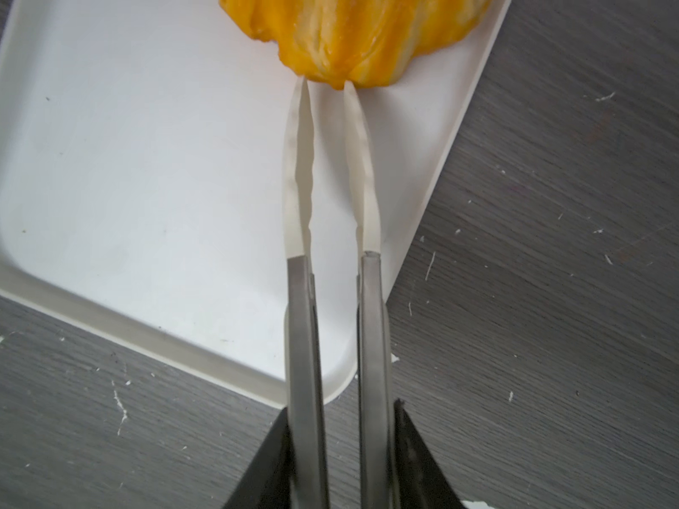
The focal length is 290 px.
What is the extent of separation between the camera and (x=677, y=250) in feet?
0.57

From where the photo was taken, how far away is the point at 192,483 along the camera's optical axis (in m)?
0.17

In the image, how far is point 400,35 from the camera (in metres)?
0.12

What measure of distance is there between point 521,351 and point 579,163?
111 mm

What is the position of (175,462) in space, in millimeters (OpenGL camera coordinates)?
(-100, -119, -174)

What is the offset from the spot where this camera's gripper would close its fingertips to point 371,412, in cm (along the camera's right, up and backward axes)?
(0.8, 1.2, 1.9)

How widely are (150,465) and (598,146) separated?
1.059 feet

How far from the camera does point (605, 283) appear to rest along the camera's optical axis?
0.17 meters

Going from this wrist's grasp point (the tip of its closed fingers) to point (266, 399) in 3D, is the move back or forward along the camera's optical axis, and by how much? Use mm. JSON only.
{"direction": "forward", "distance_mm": 64}

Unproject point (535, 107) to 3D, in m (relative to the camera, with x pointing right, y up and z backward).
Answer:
(0.113, 0.080, -0.164)

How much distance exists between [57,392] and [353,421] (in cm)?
17.7

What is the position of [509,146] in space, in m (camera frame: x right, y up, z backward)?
(0.099, 0.059, -0.165)

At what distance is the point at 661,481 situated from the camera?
0.18 meters

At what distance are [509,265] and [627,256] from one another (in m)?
0.07

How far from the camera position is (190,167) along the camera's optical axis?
158 mm

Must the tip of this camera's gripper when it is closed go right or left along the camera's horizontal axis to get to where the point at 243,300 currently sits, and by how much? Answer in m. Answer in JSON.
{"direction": "left", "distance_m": 0.055}

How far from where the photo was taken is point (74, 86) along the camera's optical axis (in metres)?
0.15

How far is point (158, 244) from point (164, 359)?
0.193 ft

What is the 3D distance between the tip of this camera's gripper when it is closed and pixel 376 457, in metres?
0.02

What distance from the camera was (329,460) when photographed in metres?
0.17

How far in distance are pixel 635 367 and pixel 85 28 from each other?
1.202 feet

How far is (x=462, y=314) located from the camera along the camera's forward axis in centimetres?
17.2
